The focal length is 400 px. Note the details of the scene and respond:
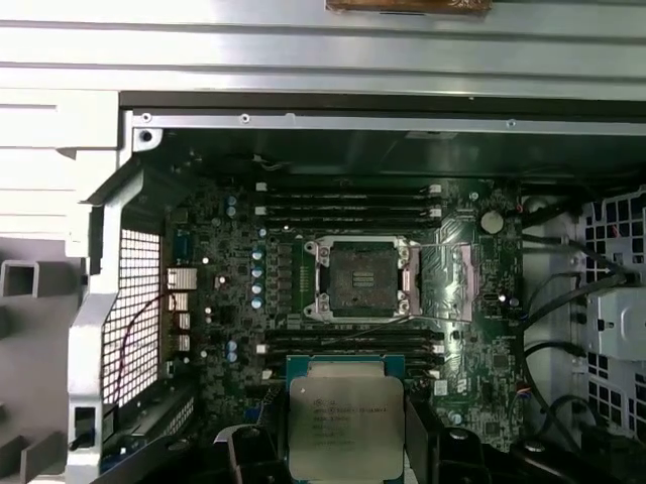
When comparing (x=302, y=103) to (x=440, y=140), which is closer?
(x=302, y=103)

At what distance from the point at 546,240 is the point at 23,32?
1.723 feet

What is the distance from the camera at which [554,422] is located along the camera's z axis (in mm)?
333

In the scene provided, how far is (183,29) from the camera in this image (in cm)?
37.3

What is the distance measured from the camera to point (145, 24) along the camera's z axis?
37.2 cm

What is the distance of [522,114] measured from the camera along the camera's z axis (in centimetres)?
20.8

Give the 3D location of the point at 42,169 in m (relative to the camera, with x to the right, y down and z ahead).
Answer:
(-0.258, -0.072, 0.365)

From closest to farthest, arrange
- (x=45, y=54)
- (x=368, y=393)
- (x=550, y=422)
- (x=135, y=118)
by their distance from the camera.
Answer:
1. (x=368, y=393)
2. (x=135, y=118)
3. (x=550, y=422)
4. (x=45, y=54)

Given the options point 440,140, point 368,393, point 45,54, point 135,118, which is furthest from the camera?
point 45,54

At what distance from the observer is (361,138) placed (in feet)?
0.74

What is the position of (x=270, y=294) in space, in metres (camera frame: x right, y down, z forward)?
(-0.045, 0.041, 0.348)

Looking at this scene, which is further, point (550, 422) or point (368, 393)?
point (550, 422)

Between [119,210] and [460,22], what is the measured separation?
35.7 cm

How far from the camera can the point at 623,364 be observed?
0.32m

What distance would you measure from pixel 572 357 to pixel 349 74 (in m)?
0.34

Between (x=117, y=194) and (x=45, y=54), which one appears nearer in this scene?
(x=117, y=194)

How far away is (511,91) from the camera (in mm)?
381

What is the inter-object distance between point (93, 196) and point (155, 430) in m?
0.15

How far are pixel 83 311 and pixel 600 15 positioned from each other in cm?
50.5

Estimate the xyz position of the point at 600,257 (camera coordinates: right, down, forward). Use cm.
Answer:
(24.1, 0.9, 34.2)

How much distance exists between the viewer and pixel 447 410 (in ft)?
1.14

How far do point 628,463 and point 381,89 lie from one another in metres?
0.36

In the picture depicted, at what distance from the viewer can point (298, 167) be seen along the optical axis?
333mm
